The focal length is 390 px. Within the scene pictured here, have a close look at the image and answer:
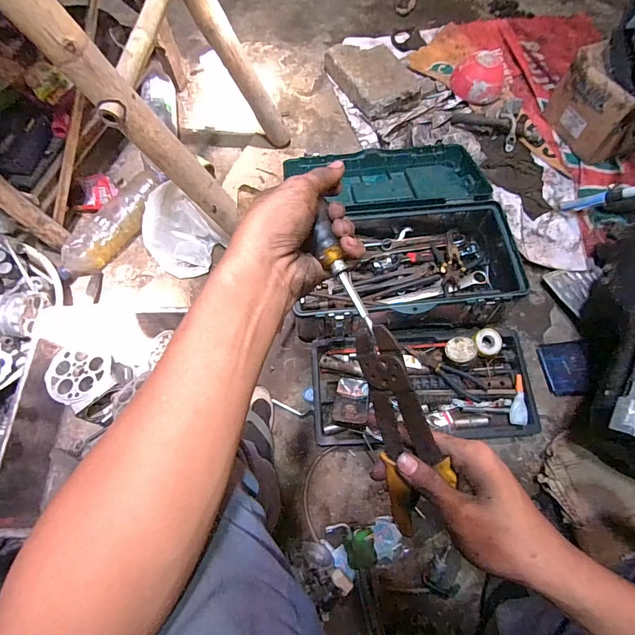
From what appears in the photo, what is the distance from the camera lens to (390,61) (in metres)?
1.089

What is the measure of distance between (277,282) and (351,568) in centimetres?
60.8

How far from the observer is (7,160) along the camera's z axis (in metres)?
0.814

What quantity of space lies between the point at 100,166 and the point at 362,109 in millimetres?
724

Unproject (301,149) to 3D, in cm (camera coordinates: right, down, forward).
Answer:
(-4.4, -45.3, 105.8)

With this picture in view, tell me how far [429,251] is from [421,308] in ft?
0.622

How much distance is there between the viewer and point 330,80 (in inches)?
45.29

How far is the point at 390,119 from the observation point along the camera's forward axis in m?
1.077

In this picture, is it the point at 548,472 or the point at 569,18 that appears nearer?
the point at 548,472

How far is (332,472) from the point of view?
752mm

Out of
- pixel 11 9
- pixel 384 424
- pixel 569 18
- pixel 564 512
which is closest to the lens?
pixel 384 424

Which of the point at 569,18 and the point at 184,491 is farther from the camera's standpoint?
the point at 569,18

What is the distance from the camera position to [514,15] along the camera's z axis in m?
1.255

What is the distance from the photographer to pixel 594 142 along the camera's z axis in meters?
0.968

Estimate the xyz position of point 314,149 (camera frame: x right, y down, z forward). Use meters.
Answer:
(-0.008, -0.452, 1.060)

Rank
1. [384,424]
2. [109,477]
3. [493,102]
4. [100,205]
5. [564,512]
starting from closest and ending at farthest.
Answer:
[109,477] < [384,424] < [564,512] < [100,205] < [493,102]

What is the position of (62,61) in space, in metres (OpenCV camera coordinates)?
(-0.334, -0.336, 0.515)

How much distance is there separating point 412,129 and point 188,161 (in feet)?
2.106

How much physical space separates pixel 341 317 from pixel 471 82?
78.5cm

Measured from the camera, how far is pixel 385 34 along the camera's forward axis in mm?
1215

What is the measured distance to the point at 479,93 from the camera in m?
1.049

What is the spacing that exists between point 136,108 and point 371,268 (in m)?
0.510

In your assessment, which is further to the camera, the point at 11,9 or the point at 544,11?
the point at 544,11
